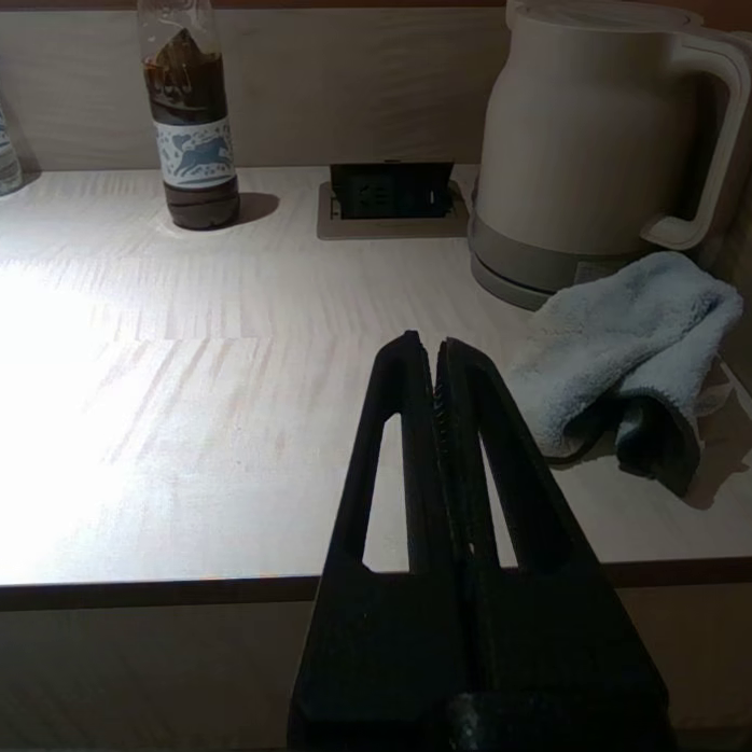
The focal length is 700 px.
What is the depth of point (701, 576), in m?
0.34
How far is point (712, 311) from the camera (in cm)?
35.6
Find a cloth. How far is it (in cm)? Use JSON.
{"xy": [617, 353], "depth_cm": 36.7}
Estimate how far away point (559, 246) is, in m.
0.47
